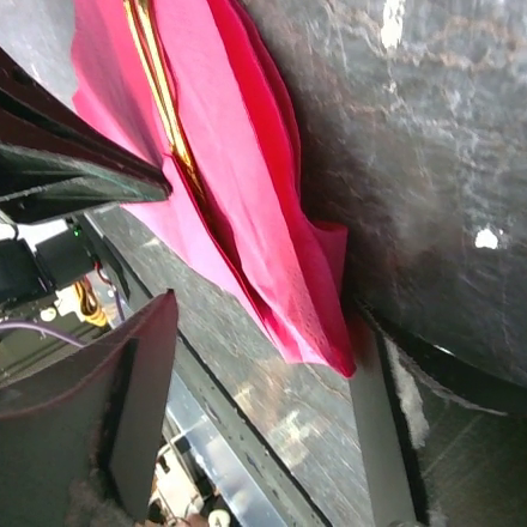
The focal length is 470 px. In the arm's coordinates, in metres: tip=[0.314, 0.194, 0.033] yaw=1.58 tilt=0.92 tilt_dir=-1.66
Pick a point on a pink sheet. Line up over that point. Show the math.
Pink sheet: pixel (279, 260)
Spot straight below the gripper: (276, 295)
Error right in the picture ≈ 0.000 m
Error up in the picture ≈ 0.017 m
Picture right, in the arm's axes = (cos(yaw), sin(yaw)) = (cos(1.58), sin(1.58)) = (-0.009, 1.000)
Picture up, in the arm's axes = (-sin(yaw), cos(yaw)) = (-1.000, -0.009)
Move = error right × picture right + error up × picture up = 0.000 × (-0.009, 1.000) + 0.017 × (-1.000, -0.009) = (-0.017, 0.000) m
New position = tip + move = (0.314, 0.194) + (-0.017, 0.000) = (0.297, 0.194) m
Length of the move = √((-0.017)² + 0.000²) = 0.017 m
Lined up already (within 0.02 m)? 0.017 < 0.02, so yes
